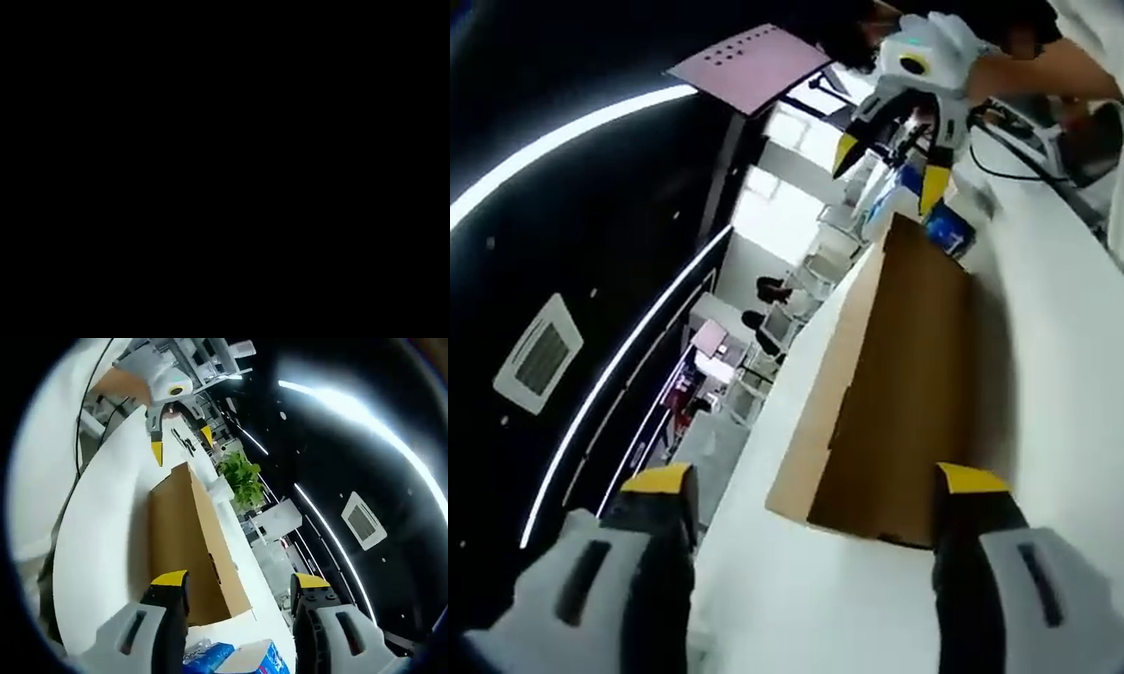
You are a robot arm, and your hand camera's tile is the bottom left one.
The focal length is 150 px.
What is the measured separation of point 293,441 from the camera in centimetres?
313.4

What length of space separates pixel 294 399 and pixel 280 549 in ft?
8.704

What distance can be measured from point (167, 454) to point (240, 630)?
2.144 ft

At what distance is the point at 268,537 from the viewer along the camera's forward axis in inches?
220.79

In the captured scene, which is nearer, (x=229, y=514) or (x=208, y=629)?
(x=208, y=629)

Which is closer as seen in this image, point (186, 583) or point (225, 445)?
point (186, 583)

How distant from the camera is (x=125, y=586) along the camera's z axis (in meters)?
0.128

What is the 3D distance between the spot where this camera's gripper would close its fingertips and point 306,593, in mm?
66

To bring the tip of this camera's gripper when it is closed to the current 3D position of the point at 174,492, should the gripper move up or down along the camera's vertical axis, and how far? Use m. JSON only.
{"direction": "up", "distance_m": 0.086}

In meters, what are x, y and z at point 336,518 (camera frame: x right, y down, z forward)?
(2.410, 0.244, 2.953)

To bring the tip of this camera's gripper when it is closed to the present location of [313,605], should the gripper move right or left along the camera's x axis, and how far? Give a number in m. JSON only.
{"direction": "right", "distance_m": 0.029}

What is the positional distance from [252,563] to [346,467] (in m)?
2.255

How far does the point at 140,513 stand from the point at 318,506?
4.150 metres

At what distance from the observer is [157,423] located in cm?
21.0

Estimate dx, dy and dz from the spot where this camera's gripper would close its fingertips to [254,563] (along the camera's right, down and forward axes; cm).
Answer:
(11.5, 32.5, 83.9)

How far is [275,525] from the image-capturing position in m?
5.614

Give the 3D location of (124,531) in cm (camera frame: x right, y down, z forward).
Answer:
(-17.3, 3.5, 17.7)

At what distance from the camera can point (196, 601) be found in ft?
0.462

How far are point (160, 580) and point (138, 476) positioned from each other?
280 millimetres

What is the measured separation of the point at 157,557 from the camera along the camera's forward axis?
198 mm

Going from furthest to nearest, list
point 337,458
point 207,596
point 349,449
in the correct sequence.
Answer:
point 337,458 → point 349,449 → point 207,596

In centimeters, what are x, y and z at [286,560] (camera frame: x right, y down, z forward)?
(44.3, 45.2, 118.8)

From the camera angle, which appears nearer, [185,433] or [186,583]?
[186,583]

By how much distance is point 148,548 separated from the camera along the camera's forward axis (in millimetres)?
213

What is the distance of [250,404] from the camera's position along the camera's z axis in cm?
373.9

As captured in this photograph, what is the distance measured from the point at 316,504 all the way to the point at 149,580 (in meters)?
4.170

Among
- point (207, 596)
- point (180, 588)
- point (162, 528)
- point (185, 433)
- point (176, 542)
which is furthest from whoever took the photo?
point (185, 433)
